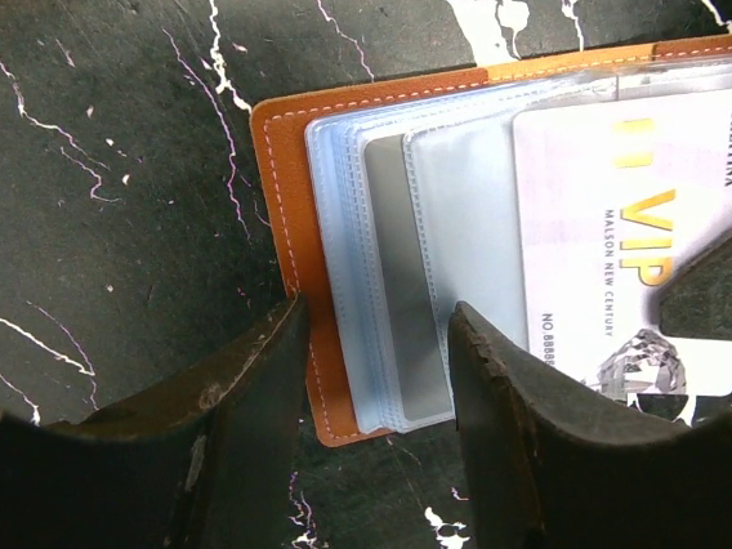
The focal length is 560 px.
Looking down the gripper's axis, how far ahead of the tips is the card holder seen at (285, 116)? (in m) 0.026m
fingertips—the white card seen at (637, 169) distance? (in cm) 7.5cm
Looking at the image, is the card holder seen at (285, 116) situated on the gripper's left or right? left
